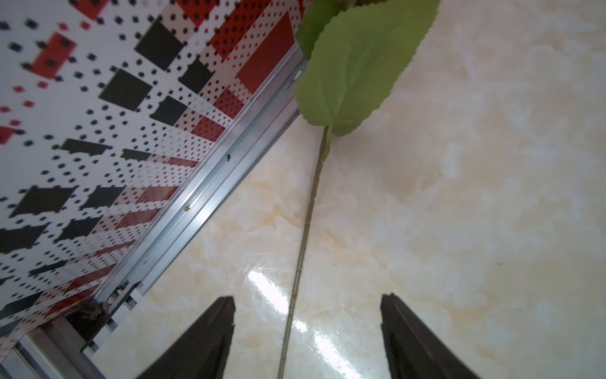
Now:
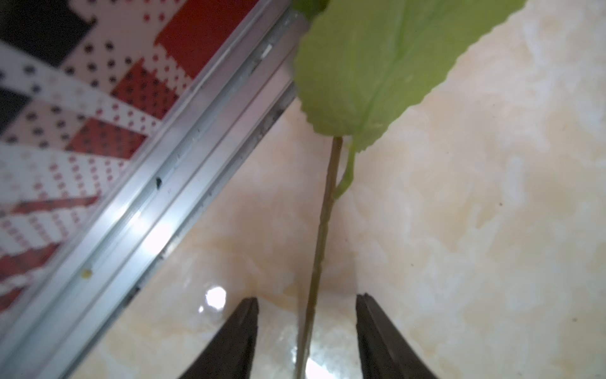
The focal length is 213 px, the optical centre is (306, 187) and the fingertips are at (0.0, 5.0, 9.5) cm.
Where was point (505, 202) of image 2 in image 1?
[443, 174]
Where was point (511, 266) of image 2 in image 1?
[446, 218]
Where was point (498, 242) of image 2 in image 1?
[436, 201]
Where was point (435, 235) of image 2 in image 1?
[390, 192]
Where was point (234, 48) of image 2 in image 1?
[277, 74]
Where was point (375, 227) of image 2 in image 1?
[351, 184]
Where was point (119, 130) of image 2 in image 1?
[213, 123]
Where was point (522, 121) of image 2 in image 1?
[460, 120]
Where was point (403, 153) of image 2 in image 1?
[371, 139]
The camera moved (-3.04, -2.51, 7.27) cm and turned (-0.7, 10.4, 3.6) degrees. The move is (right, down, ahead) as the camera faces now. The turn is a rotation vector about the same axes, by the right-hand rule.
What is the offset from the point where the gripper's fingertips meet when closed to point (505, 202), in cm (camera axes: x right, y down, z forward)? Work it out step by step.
In image 1: (443, 174)
Lens distortion: small
With the camera's turn undone = (443, 174) rotated by (0.7, -10.4, -3.6) degrees = (393, 166)
Disparity in x = 393 - 505 = -112 px
Pixels from centre = 393 - 306 = 87 px
Depth = (focal length · move right - pixels from centre · move ahead) / disparity = (213 · (-3.04) - 87 · 7.27) / (-112) = (-647.52 - 632.49) / (-112) = -1280.01 / (-112) = 11.4 cm
Right of the camera = (x - centre x) · depth / focal length = (505 - 306) · 11.4 / 213 = 10.7 cm
Down from the camera = (y - centre y) · depth / focal length = (202 - 187) · 11.4 / 213 = 0.8 cm
Offset = (right, down, depth) - fingertips = (10.7, 0.8, 11.4) - (0.0, 5.0, 9.5) = (10.7, -4.2, 1.9) cm
Between the fingers? no
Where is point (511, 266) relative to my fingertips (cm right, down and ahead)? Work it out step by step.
In image 1: (446, 218)
Lens distortion: small
With the camera's turn undone = (446, 218) rotated by (0.7, -10.4, -3.6) degrees = (397, 206)
Disparity in x = 397 - 511 = -114 px
Pixels from centre = 397 - 306 = 91 px
Depth = (focal length · move right - pixels from centre · move ahead) / disparity = (213 · (-3.04) - 91 · 7.27) / (-114) = (-647.52 - 661.57) / (-114) = -1309.09 / (-114) = 11.5 cm
Right of the camera ≈ 11.1 cm
Down from the camera ≈ 4.0 cm
Offset = (right, down, depth) - fingertips = (11.1, 4.0, 11.5) - (0.0, 5.0, 9.5) = (11.1, -1.0, 2.0) cm
Between the fingers? no
